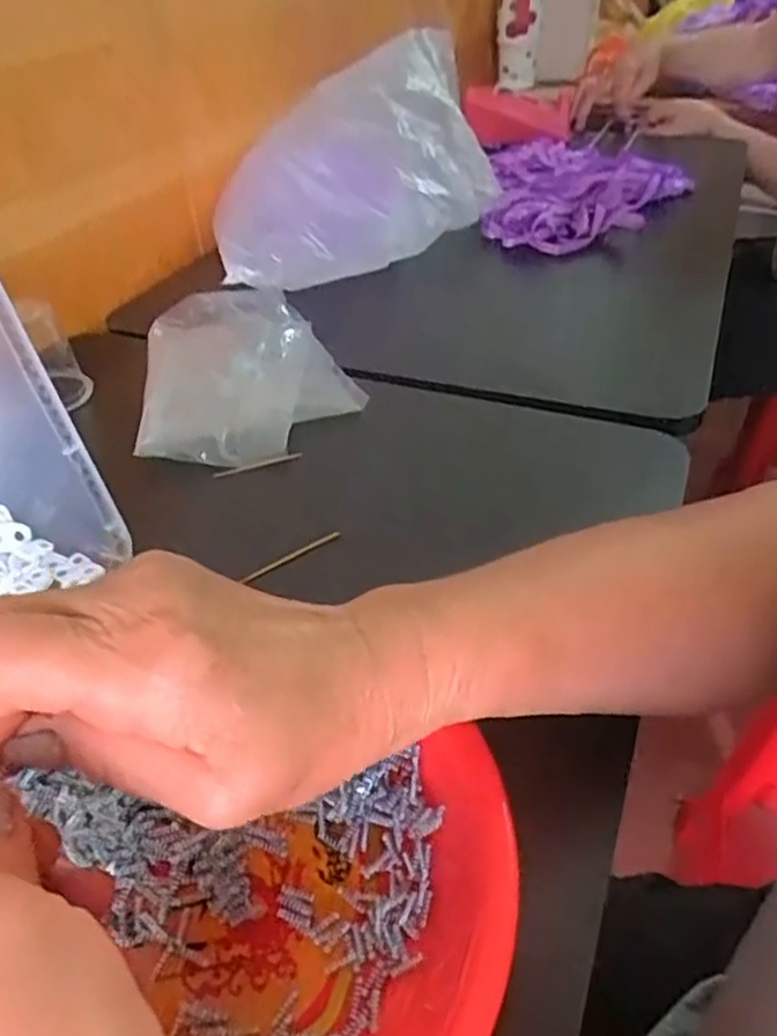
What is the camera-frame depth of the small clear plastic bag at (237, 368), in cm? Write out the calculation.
Edge pixels: (143, 396), (368, 397)
True size across the line of sight ≈ 16.4 cm
Size in the image = sqrt((368 - 143)^2 + (397 - 396)^2) = 225 px
Focal length ≈ 750 px
Distance = focal length * true size / size in the image = 750 * 16.4 / 225 = 54.7 cm
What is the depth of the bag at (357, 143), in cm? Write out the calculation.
Edge pixels: (214, 236), (483, 150)
True size across the line of sight ≈ 25.6 cm
Size in the image = sqrt((483 - 214)^2 + (236 - 150)^2) = 282 px
Distance = focal length * true size / size in the image = 750 * 25.6 / 282 = 68.1 cm
